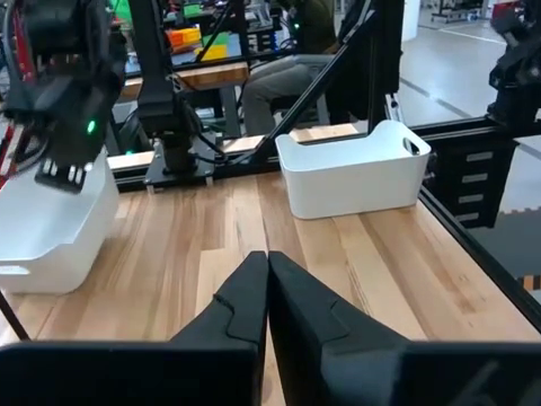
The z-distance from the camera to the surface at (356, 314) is 68 mm.
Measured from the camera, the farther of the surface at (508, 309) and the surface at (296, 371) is the surface at (508, 309).
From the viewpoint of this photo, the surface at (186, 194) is 634 mm away.
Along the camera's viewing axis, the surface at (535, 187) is 2229 mm out.
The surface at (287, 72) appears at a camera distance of 1580 mm.
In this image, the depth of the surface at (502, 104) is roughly 697 mm.
